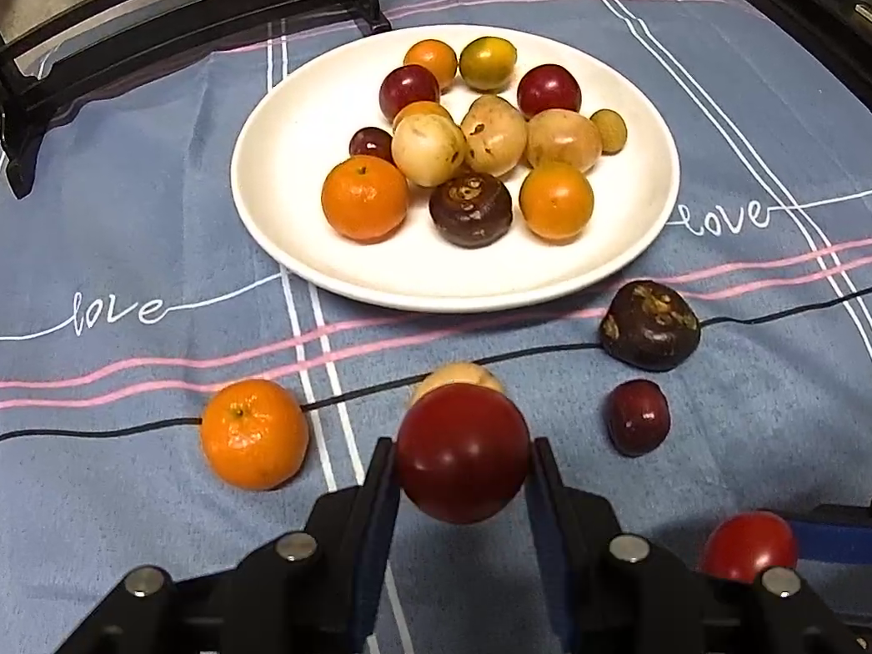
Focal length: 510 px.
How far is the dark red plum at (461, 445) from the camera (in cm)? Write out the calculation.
True span ≈ 3.1 cm
Opposite edges: (402, 487), (515, 407)
Span in pixels = √((515 − 402)² + (487 − 407)²) = 138 px
Distance = focal length × true span / span in pixels = 510 × 3.1 / 138 = 11.5 cm
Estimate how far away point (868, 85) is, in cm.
69.2
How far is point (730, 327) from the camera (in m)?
0.241
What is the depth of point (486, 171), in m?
0.265
